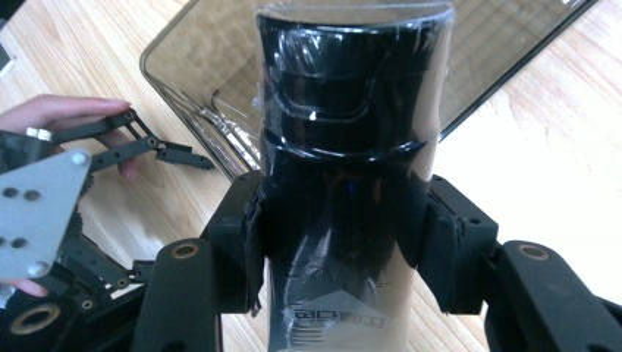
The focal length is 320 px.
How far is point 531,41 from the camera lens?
0.682 ft

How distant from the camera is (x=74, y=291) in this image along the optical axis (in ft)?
0.634

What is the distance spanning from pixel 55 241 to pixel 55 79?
243 mm

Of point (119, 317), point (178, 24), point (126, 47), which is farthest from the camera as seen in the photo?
point (126, 47)

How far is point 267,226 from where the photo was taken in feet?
0.265

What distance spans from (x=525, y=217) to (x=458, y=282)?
16.5 cm

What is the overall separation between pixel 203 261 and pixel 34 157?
6.03 inches

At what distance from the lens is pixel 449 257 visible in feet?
0.236

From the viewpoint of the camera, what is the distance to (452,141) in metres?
0.215

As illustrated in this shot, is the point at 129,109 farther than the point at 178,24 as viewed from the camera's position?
Yes

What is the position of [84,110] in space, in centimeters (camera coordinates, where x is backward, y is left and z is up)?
(-19.8, 14.1, 4.1)

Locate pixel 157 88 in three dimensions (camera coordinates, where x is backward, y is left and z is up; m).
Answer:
(-0.184, 0.089, 0.051)

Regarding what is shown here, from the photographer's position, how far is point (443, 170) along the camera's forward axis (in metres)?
0.215

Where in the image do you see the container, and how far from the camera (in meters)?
[351,110], 0.059 meters

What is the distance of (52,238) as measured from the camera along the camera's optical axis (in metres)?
0.150

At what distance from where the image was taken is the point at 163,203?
0.270 metres

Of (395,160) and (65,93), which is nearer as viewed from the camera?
(395,160)

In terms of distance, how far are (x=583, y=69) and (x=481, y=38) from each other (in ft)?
0.207
